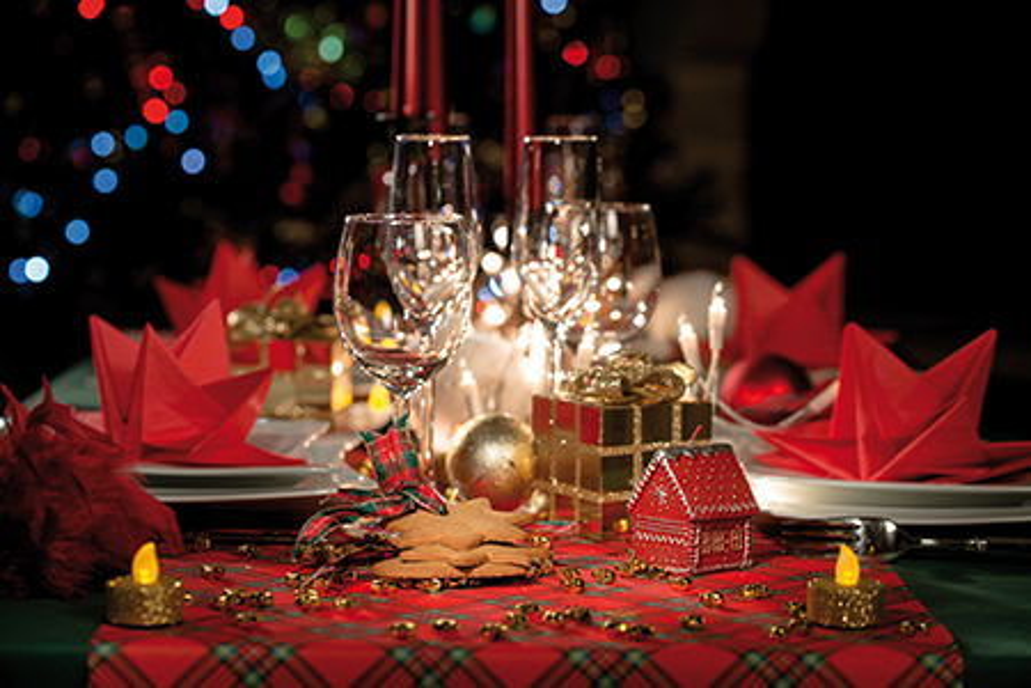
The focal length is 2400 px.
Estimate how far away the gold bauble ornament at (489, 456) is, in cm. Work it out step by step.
Edge pixels: (494, 413), (495, 509)
Actual size ≈ 6.5 cm
Size in pixels = √((495 - 494)² + (509 - 413)²) = 96 px
Distance from the camera = focal length · actual size / size in pixels = 2400 · 6.5 / 96 = 162.5 cm
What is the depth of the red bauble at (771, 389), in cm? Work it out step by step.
Edge pixels: (720, 389), (812, 389)
Actual size ≈ 7.9 cm
Size in pixels = 812 - 720 = 92 px
Distance from the camera = focal length · actual size / size in pixels = 2400 · 7.9 / 92 = 206.1 cm
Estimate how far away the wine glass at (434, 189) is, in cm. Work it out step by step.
Edge pixels: (396, 135), (477, 266)
Actual size ≈ 11.2 cm
Size in pixels = √((477 - 396)² + (266 - 135)²) = 154 px
Distance from the camera = focal length · actual size / size in pixels = 2400 · 11.2 / 154 = 174.5 cm
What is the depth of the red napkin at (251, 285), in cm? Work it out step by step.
Edge pixels: (157, 293), (326, 268)
Actual size ≈ 17.3 cm
Size in pixels = √((326 - 157)² + (293 - 268)²) = 171 px
Distance from the camera = focal length · actual size / size in pixels = 2400 · 17.3 / 171 = 242.8 cm
